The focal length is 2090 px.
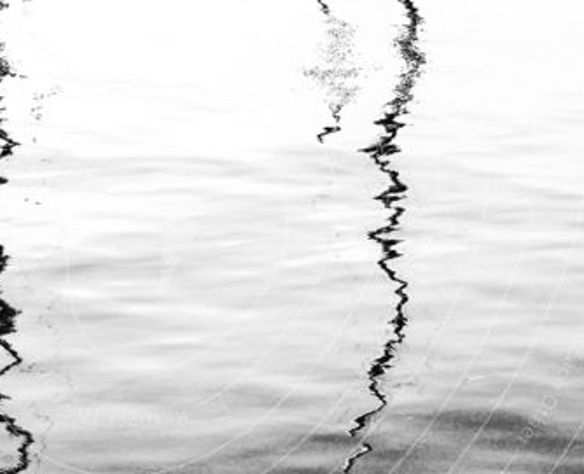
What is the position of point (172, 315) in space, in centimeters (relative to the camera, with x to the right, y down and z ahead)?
(-74, 49, 1292)

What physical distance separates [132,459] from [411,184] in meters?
6.60

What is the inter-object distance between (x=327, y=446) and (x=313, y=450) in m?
0.09

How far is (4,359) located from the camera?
39.8 feet

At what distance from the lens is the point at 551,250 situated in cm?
1476

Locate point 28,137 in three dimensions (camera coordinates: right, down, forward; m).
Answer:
(-2.27, -0.86, 17.96)

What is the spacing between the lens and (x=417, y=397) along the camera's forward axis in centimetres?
1155

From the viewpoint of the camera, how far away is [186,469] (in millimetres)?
10312

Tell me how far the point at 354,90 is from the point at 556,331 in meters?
7.79

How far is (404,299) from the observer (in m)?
13.5

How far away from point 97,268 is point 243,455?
3711mm

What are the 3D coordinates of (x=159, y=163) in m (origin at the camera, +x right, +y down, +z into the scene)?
(-1.07, -0.60, 16.91)

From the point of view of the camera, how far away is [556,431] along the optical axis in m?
11.0

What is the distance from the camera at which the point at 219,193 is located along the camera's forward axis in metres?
16.0

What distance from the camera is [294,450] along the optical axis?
35.1 ft

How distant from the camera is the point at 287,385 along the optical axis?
11.7 meters
